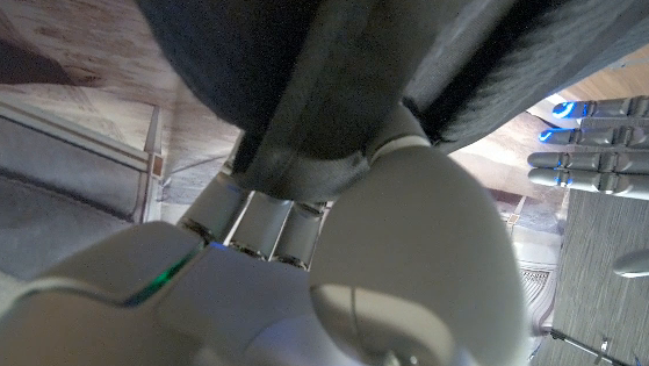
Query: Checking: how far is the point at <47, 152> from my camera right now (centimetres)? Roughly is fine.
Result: 28
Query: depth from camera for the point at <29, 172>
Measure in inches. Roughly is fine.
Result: 11
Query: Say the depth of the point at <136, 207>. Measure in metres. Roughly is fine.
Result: 0.29
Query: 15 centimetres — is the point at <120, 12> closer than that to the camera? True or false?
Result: false
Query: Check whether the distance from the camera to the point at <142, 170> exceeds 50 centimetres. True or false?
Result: false
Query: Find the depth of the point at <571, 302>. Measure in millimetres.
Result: 1492
